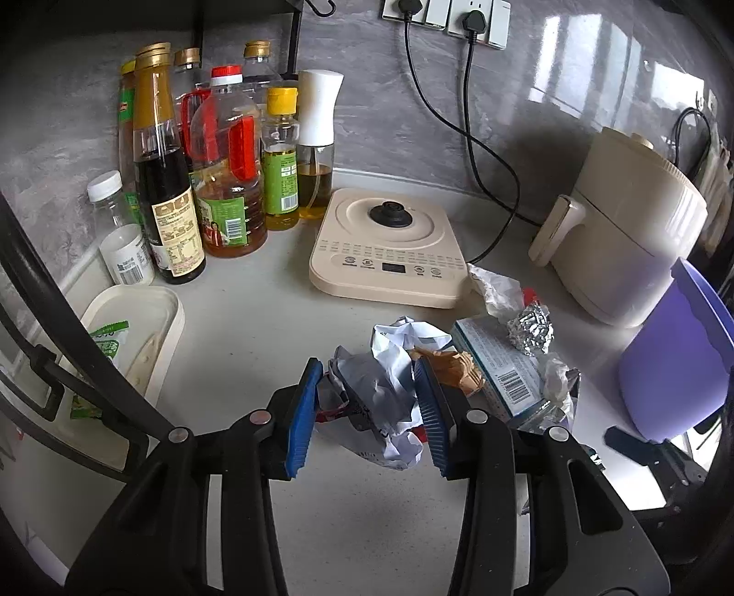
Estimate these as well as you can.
Is the beige induction cooker @ (390, 248) set back farther from the camera than the white tray @ (133, 330)? True or false? Answer: true
Is the spot at pixel (431, 62) set back farther from the camera than the crumpled white-grey paper wad @ (390, 381)? True or false? Answer: true
Is the spot at pixel (529, 276) set back farther from the camera than the spot at pixel (282, 157)? True or false? Answer: true
Is the spot at pixel (549, 205) set back farther from the camera than the spot at pixel (342, 58)? True or false? Answer: true
